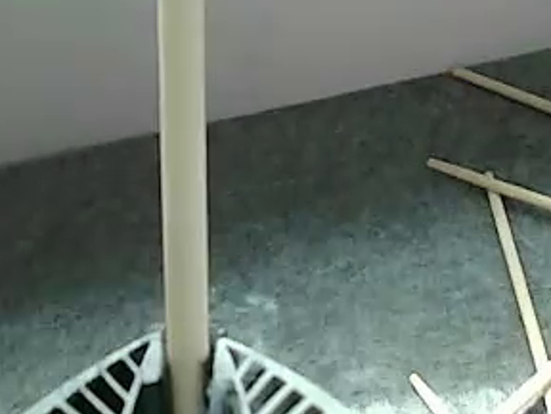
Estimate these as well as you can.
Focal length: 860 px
[request] Distance from camera to the spot at pixel x=0, y=123: does it exceed 90cm?
[reply] No.
[request] depth of the spot at pixel x=83, y=177
[centimetres] Roughly is fine.
[reply] 51cm.
[request] Where along the depth axis is the spot at pixel x=462, y=361, counting from the camera in centimetres? Roughly is fine.
[reply] 36cm.
[request] Estimate the real-world distance between the spot at pixel x=462, y=361 and the spot at pixel x=0, y=123. [centimetres] Roughly is fine.
[reply] 30cm.
